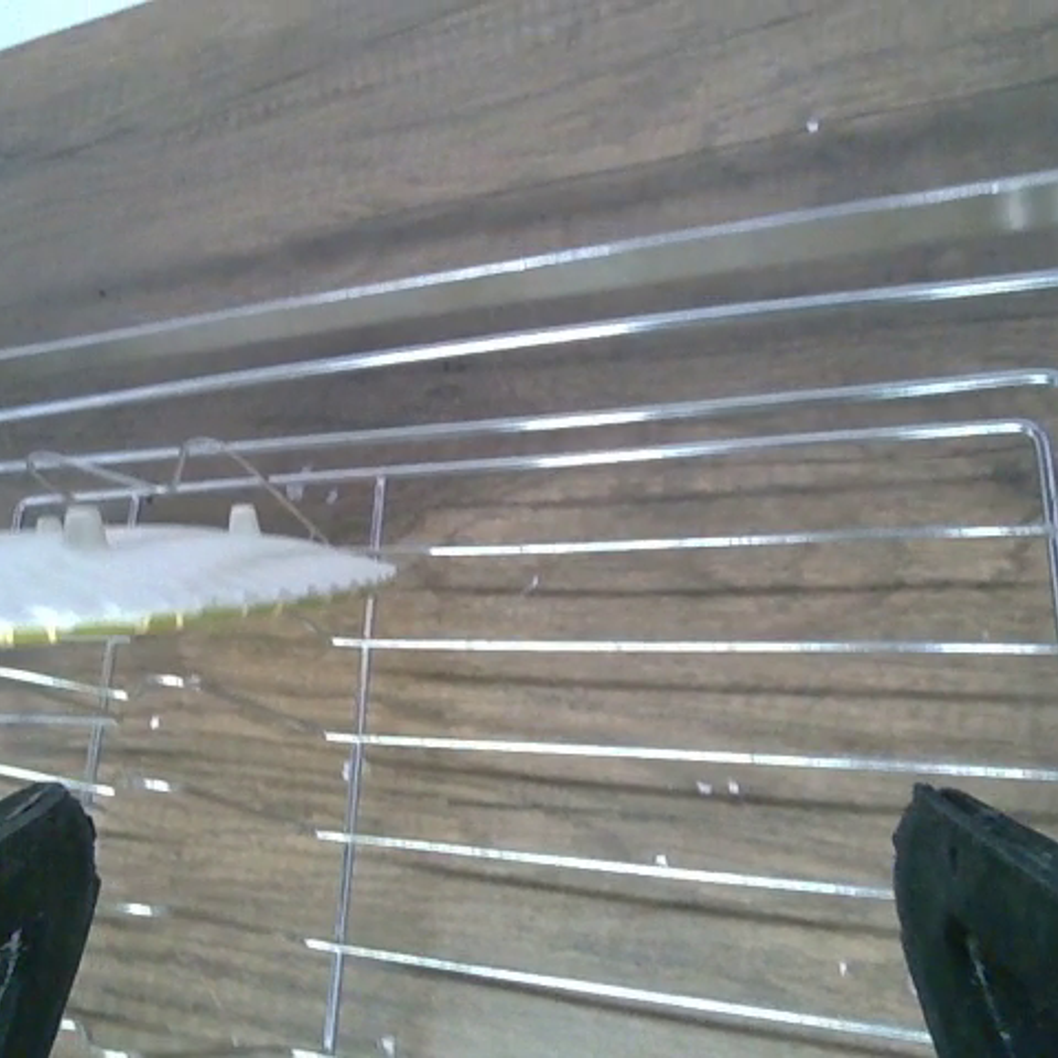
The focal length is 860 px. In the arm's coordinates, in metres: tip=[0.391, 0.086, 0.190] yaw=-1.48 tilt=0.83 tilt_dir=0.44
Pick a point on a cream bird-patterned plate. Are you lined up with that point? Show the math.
Cream bird-patterned plate: at (76, 574)
Where the gripper would land, going straight down: (705, 831)
Offset right in the image: about -0.103 m
Offset up in the image: about 0.049 m
Image right, in the arm's axes = (cos(yaw), sin(yaw)) = (cos(-1.48), sin(-1.48)) = (0.091, -0.996)
Image up, in the arm's axes = (-sin(yaw), cos(yaw)) = (0.996, 0.091)
Move = offset right * image right + offset up * image up = -0.103 * (0.091, -0.996) + 0.049 * (0.996, 0.091) = (0.039, 0.107) m
Goal = tip + move = (0.391, 0.086) + (0.039, 0.107) = (0.430, 0.193) m
Distance to move = sqrt(0.039^2 + 0.107^2) = 0.114 m
Lined up (within 0.02 m)? 0.114 >= 0.02, so no
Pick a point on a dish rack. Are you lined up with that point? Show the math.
Dish rack: at (772, 534)
Where the gripper would land, going straight down: (705, 831)
Offset right in the image: about 0.027 m
Offset up in the image: about 0.087 m
Image right, in the arm's axes = (cos(yaw), sin(yaw)) = (cos(-1.48), sin(-1.48)) = (0.091, -0.996)
Image up, in the arm's axes = (-sin(yaw), cos(yaw)) = (0.996, 0.091)
Move = offset right * image right + offset up * image up = 0.027 * (0.091, -0.996) + 0.087 * (0.996, 0.091) = (0.089, -0.019) m
Goal = tip + move = (0.391, 0.086) + (0.089, -0.019) = (0.480, 0.067) m
Distance to move = sqrt(0.089^2 + (-0.019)^2) = 0.091 m
Lined up (within 0.02 m)? 0.091 >= 0.02, so no
